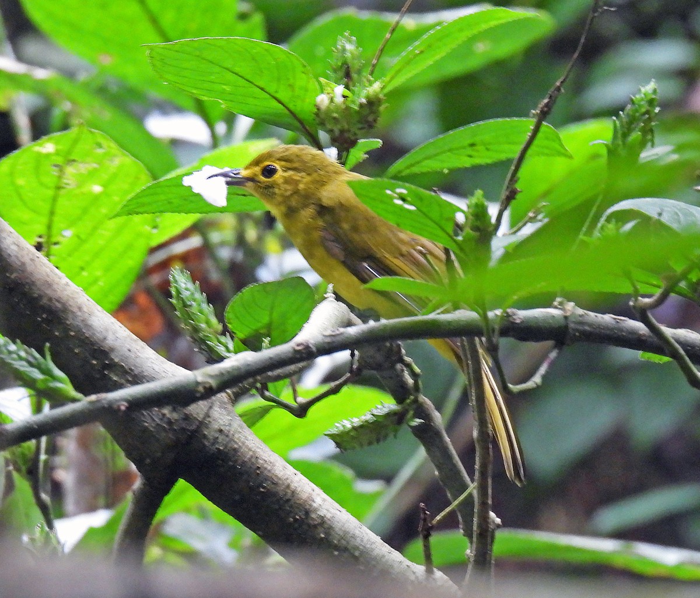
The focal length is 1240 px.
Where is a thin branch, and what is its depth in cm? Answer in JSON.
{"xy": [482, 461], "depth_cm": 63.3}
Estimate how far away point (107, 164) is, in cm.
81.5
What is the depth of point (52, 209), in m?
0.811
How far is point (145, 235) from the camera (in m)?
0.842
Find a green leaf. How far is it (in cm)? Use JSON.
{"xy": [585, 267], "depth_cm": 46.3}
